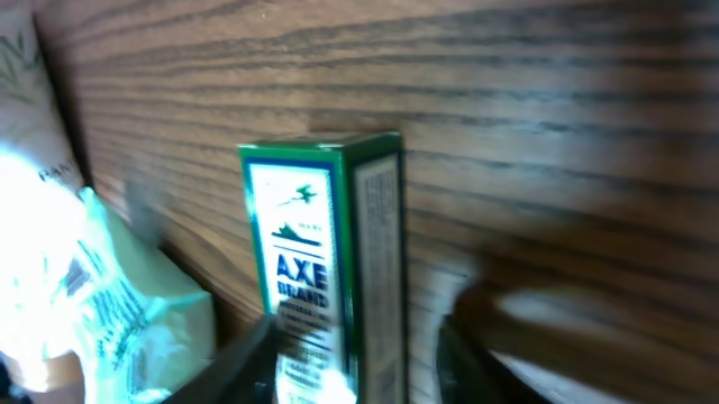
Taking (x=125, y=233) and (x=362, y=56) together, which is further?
(x=125, y=233)

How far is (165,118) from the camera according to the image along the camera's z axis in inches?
5.69

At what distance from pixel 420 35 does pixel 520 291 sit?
0.064 metres

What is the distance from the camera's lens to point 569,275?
7.9cm

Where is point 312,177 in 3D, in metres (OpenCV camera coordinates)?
(-0.009, -0.005, 0.076)

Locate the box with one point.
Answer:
[326, 258]

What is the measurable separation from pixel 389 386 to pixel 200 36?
12.5cm

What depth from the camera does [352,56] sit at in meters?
0.093

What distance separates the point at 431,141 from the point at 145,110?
126 mm

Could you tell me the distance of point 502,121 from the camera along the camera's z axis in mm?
78

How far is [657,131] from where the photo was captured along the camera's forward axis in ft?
0.212

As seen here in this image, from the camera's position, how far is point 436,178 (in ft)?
0.295

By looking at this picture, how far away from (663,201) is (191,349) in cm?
14.5

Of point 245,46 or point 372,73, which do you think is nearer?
point 372,73

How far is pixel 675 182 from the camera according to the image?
6.5cm

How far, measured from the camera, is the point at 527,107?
0.075 metres

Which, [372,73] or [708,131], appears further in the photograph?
[372,73]

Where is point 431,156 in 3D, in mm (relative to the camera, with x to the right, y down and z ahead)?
(18, -11, 89)
